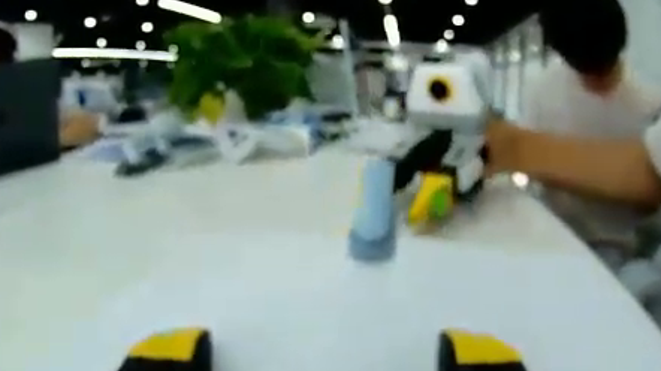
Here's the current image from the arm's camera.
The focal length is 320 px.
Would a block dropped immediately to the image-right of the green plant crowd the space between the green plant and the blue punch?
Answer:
yes
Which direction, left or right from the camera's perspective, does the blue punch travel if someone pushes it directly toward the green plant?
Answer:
left
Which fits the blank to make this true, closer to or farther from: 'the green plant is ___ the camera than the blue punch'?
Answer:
farther from
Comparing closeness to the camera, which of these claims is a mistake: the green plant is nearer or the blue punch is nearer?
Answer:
the green plant is nearer
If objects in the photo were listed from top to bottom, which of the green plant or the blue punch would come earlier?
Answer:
the green plant
